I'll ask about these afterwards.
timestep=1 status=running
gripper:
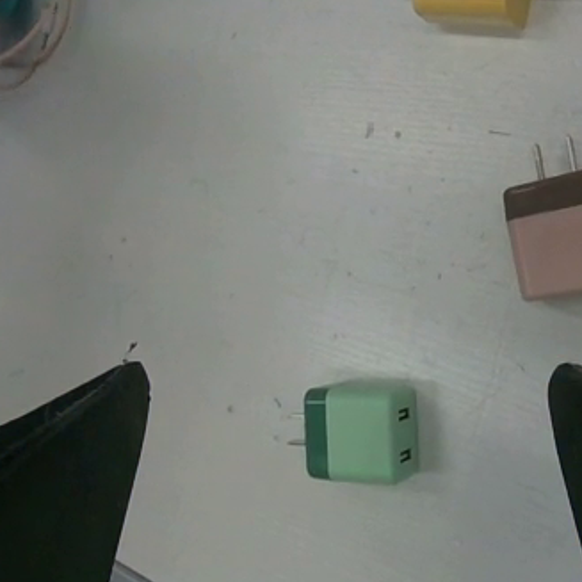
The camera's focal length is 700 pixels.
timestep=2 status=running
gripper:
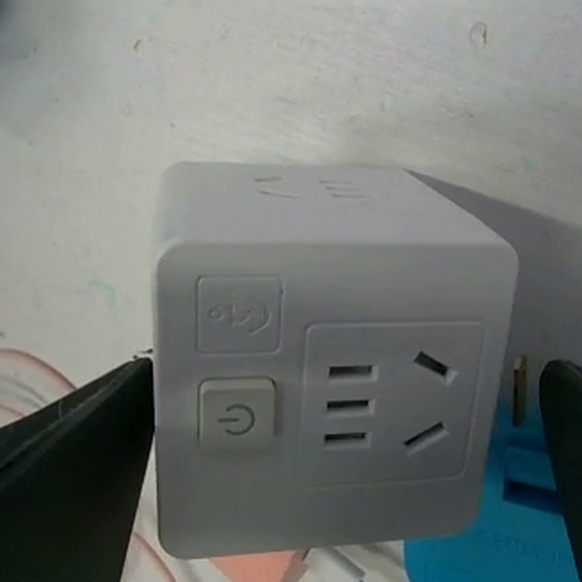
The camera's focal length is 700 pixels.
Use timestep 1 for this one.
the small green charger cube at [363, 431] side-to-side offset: right by 0.5 centimetres
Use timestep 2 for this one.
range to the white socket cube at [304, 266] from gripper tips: 4.9 centimetres
